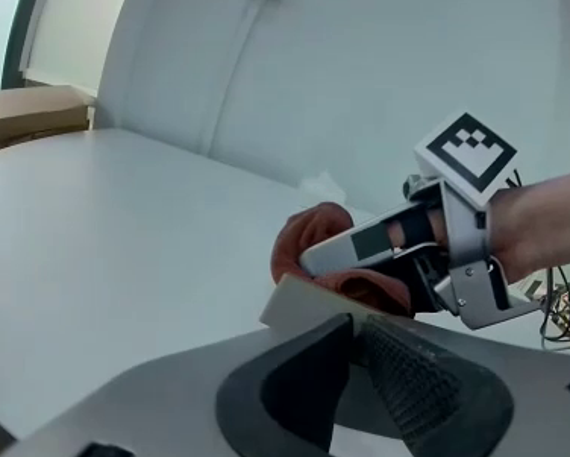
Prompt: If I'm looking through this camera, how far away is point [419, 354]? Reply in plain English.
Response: Approximately 0.067 metres.

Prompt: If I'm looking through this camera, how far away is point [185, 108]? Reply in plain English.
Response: Approximately 0.579 metres.

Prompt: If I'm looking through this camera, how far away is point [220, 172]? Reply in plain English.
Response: Approximately 0.556 metres.

